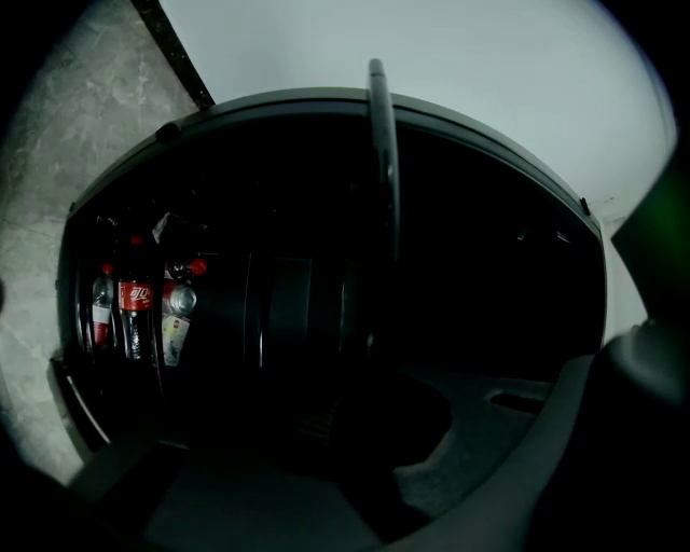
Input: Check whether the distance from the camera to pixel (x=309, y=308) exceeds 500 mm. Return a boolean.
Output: False
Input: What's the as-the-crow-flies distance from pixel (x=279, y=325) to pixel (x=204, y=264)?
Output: 192 mm
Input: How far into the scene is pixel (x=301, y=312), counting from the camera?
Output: 335 mm
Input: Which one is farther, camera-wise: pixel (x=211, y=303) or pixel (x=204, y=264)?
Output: Pixel (x=211, y=303)
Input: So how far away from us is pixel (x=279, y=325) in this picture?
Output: 332 mm
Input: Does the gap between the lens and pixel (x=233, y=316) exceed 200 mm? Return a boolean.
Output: True
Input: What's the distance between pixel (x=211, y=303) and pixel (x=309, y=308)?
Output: 240 mm
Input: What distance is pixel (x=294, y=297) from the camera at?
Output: 336 mm
